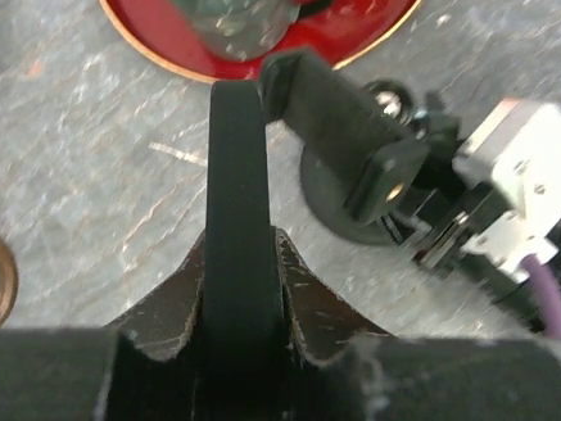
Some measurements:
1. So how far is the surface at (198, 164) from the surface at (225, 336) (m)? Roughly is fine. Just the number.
0.33
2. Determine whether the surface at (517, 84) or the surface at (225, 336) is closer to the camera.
surface at (225, 336)
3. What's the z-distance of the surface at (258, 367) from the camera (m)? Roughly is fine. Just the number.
0.08
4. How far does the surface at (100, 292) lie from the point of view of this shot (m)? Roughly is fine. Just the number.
0.40
